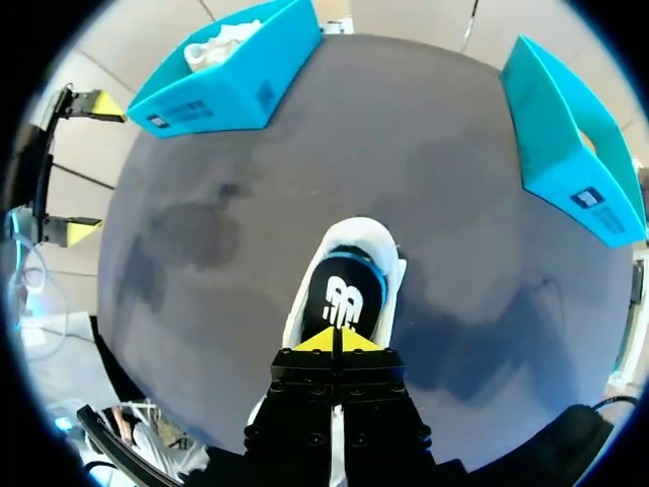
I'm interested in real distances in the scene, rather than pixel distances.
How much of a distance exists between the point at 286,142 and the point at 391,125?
15.2 cm

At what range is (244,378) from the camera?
0.798 ft

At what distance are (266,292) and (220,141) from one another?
0.272m

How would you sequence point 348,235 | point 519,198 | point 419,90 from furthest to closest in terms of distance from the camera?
point 419,90 > point 519,198 > point 348,235

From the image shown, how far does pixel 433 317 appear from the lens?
22.3cm

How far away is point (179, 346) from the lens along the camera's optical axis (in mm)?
265

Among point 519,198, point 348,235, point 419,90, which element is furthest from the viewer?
point 419,90

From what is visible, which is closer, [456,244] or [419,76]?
[456,244]

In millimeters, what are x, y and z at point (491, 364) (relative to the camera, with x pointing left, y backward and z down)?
(-205, -201, 154)

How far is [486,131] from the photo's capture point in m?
0.236

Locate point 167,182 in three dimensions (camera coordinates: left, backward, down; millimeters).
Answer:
(341, -309, -135)

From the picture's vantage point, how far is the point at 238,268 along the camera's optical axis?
0.859ft

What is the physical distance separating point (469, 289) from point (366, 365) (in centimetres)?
20.5

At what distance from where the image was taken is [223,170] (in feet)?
0.939

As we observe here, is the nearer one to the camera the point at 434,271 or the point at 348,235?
the point at 348,235

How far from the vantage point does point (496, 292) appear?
21.3cm

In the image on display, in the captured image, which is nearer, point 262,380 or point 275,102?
point 262,380

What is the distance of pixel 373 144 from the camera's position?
0.257 meters

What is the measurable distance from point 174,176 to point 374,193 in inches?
14.72

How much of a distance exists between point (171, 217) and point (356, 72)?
1.364 ft

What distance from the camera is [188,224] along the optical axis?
0.937 feet

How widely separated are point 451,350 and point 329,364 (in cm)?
21.2

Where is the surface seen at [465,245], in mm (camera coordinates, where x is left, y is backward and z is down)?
(-154, -227, -6)
